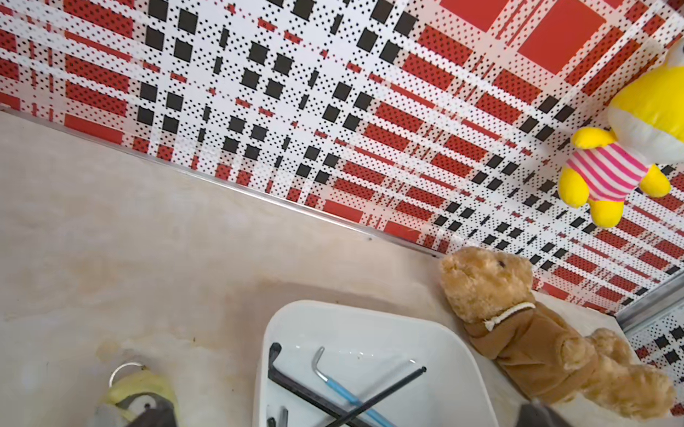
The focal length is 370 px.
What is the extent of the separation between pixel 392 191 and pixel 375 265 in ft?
0.390

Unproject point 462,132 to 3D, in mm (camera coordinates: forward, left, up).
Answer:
(526, -172, 108)

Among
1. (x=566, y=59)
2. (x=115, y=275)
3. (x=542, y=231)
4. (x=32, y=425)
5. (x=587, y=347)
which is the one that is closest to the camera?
(x=32, y=425)

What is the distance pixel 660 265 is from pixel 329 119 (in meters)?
0.708

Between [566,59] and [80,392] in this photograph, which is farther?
[566,59]

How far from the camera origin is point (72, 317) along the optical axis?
0.326m

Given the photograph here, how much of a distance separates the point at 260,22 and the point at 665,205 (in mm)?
692

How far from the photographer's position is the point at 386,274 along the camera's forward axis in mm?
552

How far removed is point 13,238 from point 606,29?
0.663m

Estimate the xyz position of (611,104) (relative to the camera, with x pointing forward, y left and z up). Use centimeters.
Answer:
(45.0, -32.9, 12.5)

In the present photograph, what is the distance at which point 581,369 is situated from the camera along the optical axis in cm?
44.7

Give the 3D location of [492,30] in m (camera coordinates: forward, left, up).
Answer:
(0.432, -0.176, 0.200)

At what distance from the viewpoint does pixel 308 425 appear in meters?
0.361

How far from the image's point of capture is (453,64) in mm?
459

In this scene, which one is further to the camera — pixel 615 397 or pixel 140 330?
pixel 615 397

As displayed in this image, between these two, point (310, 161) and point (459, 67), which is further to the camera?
point (310, 161)

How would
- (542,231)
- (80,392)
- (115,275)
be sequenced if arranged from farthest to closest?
(542,231), (115,275), (80,392)

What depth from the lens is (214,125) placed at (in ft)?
1.652

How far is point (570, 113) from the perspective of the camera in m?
0.507

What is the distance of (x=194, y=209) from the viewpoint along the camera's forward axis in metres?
0.469

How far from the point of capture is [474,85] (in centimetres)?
47.8

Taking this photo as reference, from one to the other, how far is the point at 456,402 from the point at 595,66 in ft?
1.386

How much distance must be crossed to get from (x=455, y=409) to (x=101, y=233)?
1.415ft
